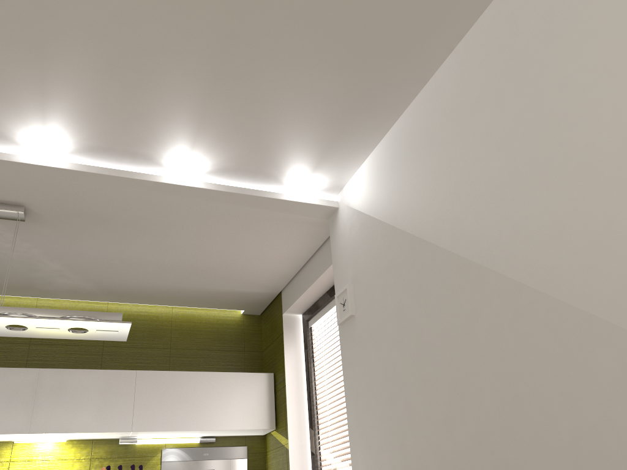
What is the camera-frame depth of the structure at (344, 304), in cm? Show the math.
Opposite edges: (351, 283), (338, 324)
True size across the view: about 23.9 cm
Size in pixels = sqrt((351 - 338)^2 + (324 - 283)^2) = 43 px
Focal length: about 540 px
Depth = focal length * true size / size in pixels = 540 * 23.9 / 43 = 300.1 cm
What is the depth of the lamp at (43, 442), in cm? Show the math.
Opposite edges: (14, 442), (66, 441)
True size across the view: about 37.4 cm
Size in pixels = sqrt((66 - 14)^2 + (442 - 441)^2) = 52 px
Depth = focal length * true size / size in pixels = 540 * 37.4 / 52 = 388.4 cm
